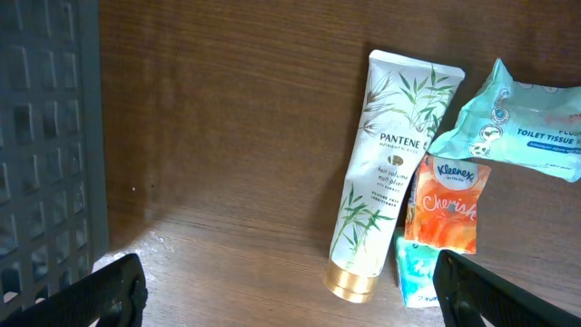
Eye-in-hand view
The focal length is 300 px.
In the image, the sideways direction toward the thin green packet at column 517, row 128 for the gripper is right.
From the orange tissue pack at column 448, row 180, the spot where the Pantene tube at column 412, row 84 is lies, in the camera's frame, 32 millimeters left, 76 millimeters up and 5 millimeters back.
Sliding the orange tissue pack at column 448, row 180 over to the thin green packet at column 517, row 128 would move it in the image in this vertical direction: up.
